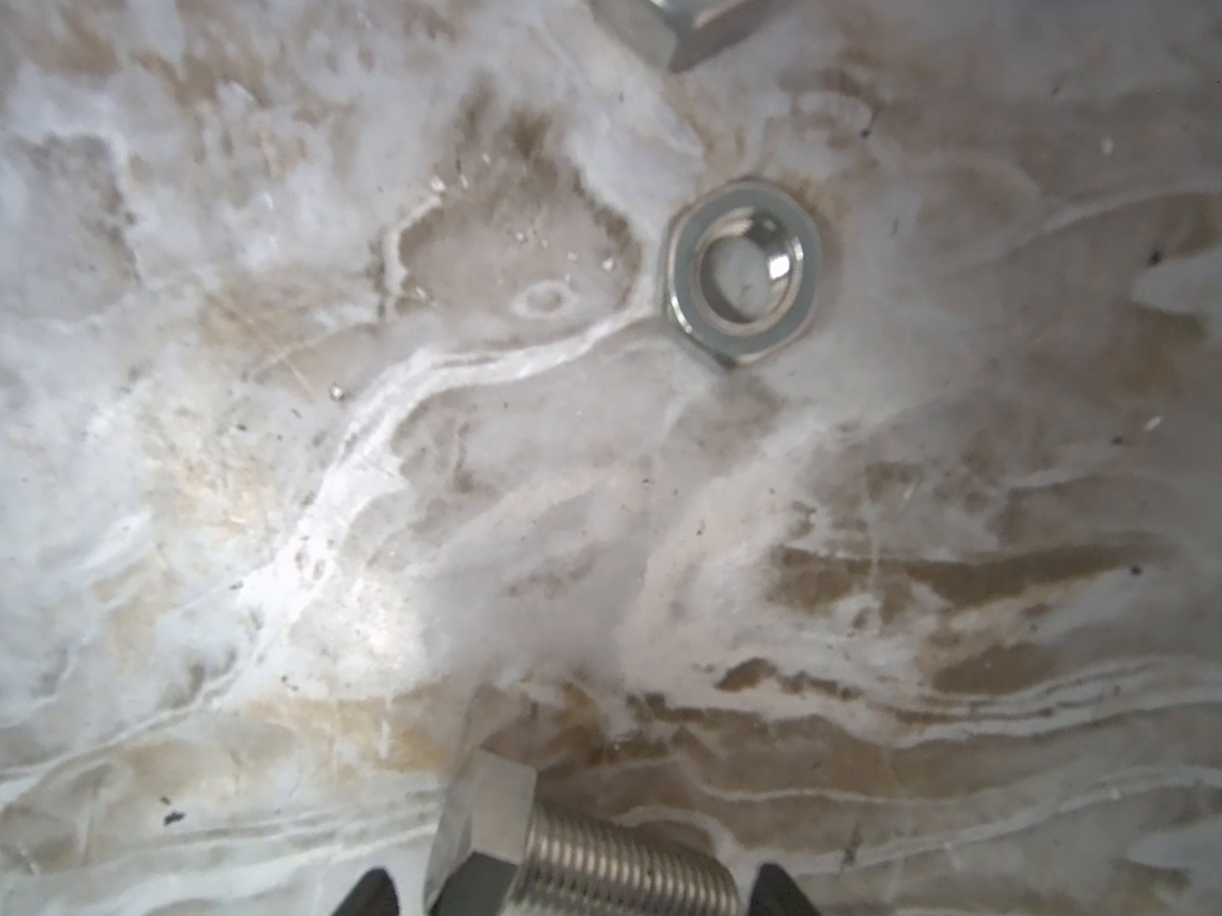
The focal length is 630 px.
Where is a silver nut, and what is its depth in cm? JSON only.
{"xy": [673, 22], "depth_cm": 8.0}
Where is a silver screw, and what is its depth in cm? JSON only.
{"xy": [515, 853], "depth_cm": 9.0}
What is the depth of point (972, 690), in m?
0.11
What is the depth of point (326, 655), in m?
0.11
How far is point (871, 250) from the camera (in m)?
0.10
